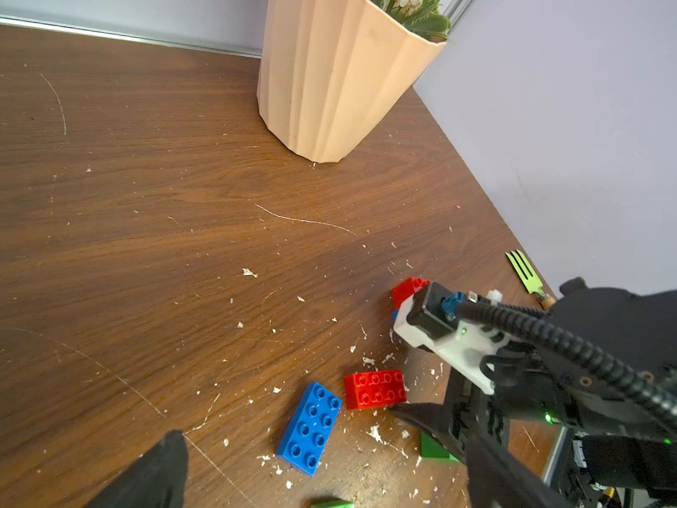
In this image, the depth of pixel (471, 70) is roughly 68.2 centimetres.
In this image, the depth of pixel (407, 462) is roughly 28.9 centimetres.
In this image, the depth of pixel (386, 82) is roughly 32.2 centimetres.
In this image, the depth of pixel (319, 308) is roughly 31.6 centimetres.
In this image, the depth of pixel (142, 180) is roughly 27.7 centimetres.
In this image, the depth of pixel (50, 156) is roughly 24.4 centimetres.
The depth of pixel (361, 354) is 31.9 centimetres.
